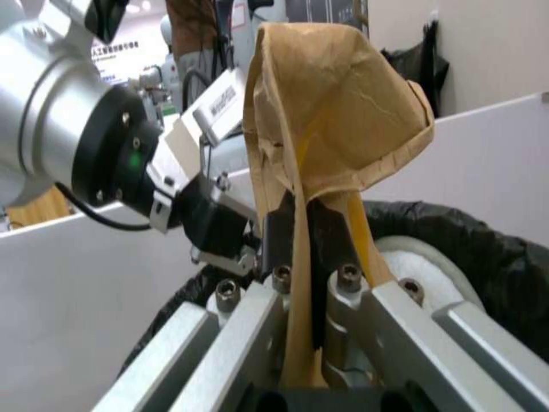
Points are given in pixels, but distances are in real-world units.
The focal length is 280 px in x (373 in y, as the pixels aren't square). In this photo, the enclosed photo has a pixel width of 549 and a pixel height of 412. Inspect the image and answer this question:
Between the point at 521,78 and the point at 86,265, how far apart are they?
1244 millimetres

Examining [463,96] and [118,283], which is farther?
[463,96]

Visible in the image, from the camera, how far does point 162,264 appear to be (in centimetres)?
53.4

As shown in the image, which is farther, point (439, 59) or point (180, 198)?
point (439, 59)

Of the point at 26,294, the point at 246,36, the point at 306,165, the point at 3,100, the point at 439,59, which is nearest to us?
the point at 306,165

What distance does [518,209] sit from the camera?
69.8 cm

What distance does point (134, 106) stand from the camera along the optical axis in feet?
0.65

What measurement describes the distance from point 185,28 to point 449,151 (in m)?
1.40

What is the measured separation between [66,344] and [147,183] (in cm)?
50.1

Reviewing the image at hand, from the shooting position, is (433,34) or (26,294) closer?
(26,294)

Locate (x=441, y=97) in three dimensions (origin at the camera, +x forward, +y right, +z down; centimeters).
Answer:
(122.1, 72.3, -35.3)

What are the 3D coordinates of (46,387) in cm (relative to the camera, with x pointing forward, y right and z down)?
(53.2, -44.3, 26.4)

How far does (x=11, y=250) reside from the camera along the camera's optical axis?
1.566 feet

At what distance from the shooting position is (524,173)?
2.232 feet

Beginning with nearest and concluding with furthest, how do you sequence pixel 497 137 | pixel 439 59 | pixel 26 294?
pixel 26 294, pixel 497 137, pixel 439 59

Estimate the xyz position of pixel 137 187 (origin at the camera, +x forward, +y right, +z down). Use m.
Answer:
(0.193, -0.097, -0.009)

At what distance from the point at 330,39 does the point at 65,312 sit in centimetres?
60.8

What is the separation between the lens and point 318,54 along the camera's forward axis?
0.12m

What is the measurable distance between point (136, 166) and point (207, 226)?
58 millimetres

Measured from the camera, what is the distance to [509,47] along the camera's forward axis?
902 mm

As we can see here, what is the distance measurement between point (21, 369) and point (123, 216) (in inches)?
11.86

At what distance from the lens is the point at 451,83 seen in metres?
1.16

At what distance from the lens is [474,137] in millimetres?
639
